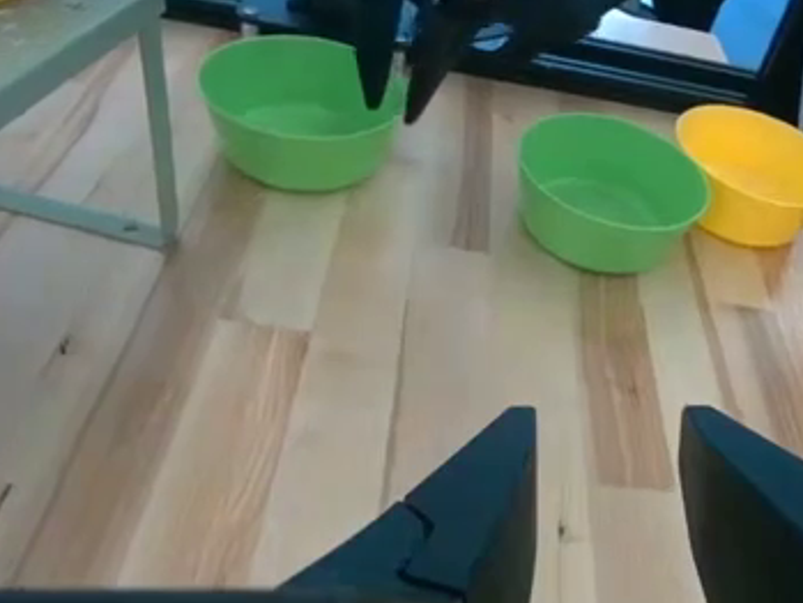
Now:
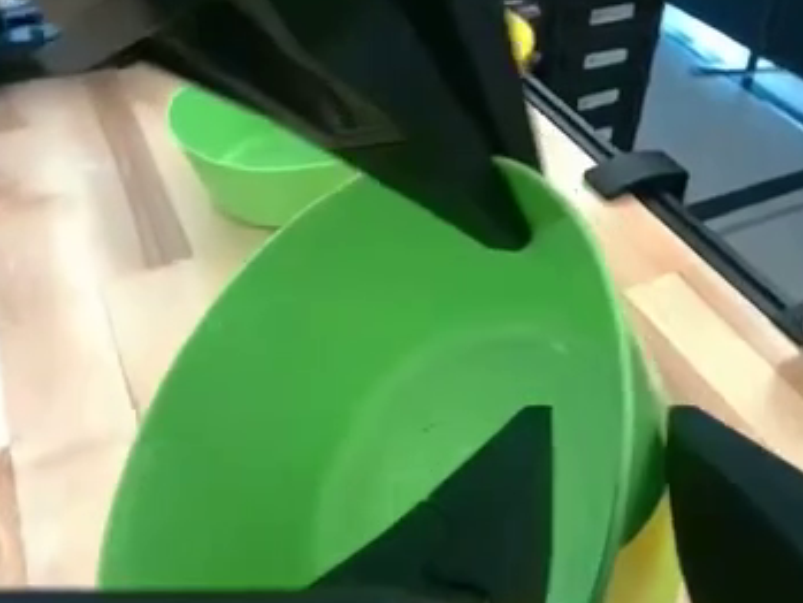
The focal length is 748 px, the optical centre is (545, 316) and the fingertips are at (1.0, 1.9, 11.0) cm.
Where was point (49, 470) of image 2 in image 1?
[327, 364]
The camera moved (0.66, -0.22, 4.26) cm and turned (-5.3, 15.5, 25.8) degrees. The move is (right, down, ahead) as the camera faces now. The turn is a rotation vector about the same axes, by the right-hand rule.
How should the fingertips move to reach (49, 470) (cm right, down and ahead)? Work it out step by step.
Match in image 1: (327, 364)
Lens distortion: too large to triangulate
Estimated depth ≈ 27.4 cm
Right of the camera ≈ -18.4 cm
Down from the camera ≈ 5.7 cm
Offset = (right, down, depth) - fingertips = (-18.4, 5.7, 27.4) - (1.0, 1.9, 11.0) = (-19.4, 3.8, 16.4) cm
Would the fingertips close on that exact spot? no
